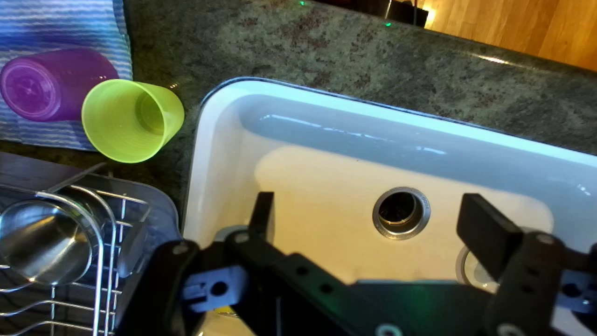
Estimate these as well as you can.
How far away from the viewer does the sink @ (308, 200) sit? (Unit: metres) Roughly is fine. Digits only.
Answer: 0.46
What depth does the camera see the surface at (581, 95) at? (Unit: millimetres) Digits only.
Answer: 384
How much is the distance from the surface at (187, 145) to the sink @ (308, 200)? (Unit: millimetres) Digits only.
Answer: 170
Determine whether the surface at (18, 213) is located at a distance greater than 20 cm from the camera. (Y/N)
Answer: Y
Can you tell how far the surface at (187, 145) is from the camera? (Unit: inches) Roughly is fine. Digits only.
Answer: 16
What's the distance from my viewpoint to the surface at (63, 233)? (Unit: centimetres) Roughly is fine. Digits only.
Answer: 36
